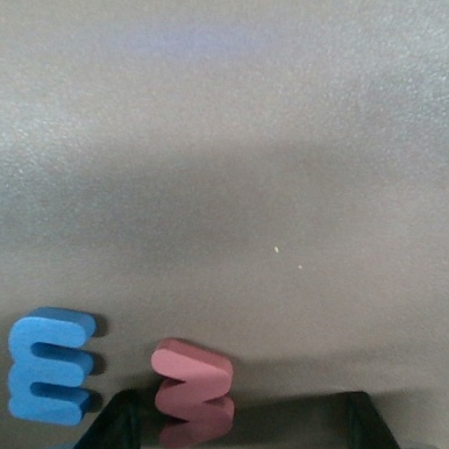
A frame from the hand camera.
### Estimate the blue m-like letter at [48, 363]'s real width, not how big it looks in the image.
1) 24.7 cm
2) 2.5 cm
3) 11.5 cm
4) 5.3 cm
2)

### how far apart the blue m-like letter at [48, 363] and the red-pink zigzag letter at [193, 393]
1) 4.6 cm
2) 7.3 cm
1)

